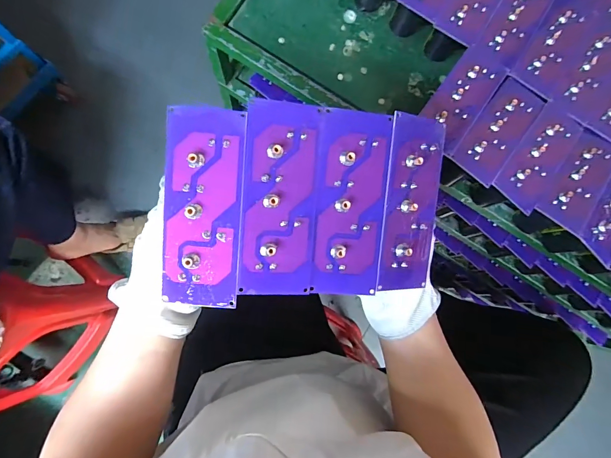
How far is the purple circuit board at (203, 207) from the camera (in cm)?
24.0
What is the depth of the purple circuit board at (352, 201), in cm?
25.9
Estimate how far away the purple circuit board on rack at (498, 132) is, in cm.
38.0
